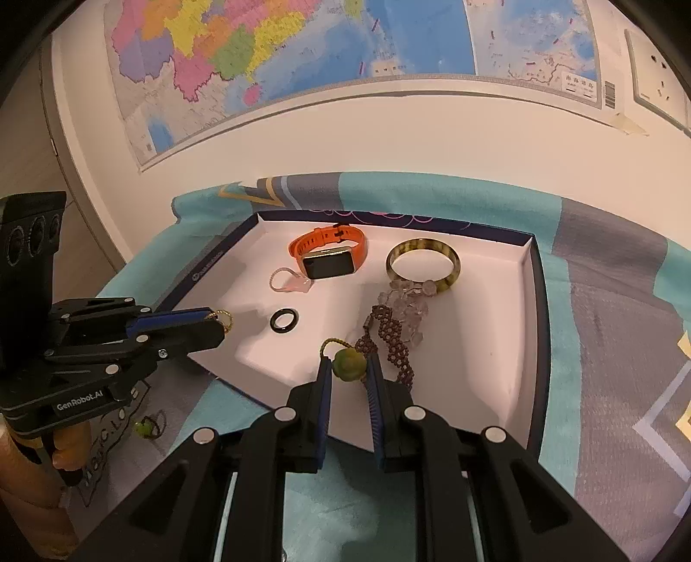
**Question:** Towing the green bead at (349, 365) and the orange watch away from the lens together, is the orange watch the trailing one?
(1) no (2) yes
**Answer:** 1

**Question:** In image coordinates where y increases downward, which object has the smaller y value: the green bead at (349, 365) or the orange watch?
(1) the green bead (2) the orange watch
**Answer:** 2

